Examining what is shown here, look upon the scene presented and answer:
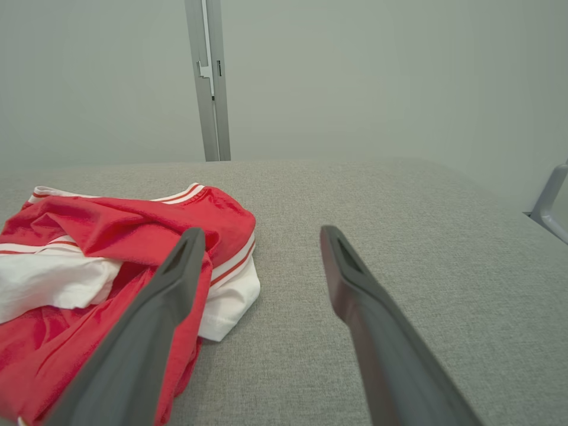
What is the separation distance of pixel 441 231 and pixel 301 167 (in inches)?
8.30

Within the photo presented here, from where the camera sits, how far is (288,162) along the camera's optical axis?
0.476m

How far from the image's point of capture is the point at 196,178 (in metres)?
0.411

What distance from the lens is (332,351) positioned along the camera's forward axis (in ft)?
0.691

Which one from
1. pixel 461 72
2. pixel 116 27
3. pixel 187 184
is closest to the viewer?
pixel 187 184

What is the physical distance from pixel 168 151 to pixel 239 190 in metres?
0.455

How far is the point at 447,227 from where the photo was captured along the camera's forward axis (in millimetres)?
344

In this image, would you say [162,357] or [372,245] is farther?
[372,245]

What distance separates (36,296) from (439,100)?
0.855 metres

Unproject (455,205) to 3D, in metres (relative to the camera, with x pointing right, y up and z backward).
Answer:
(0.213, 0.009, -0.388)

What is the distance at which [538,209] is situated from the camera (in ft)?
3.160

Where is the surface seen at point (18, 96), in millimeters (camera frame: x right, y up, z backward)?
(-639, 283, -616)

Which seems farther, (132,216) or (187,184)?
(187,184)

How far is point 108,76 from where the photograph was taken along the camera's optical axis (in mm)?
625

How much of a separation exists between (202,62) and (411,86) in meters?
0.494

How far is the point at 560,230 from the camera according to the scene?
936 millimetres

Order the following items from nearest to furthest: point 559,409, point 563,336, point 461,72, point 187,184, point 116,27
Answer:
point 559,409 → point 563,336 → point 187,184 → point 116,27 → point 461,72

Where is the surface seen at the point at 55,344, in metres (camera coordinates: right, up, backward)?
(-0.133, -0.077, -0.154)

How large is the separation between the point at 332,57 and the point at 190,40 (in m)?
0.319

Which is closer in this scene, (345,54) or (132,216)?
(132,216)

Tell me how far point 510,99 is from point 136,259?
930 millimetres

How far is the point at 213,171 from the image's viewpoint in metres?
0.436

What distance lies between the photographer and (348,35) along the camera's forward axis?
0.647m
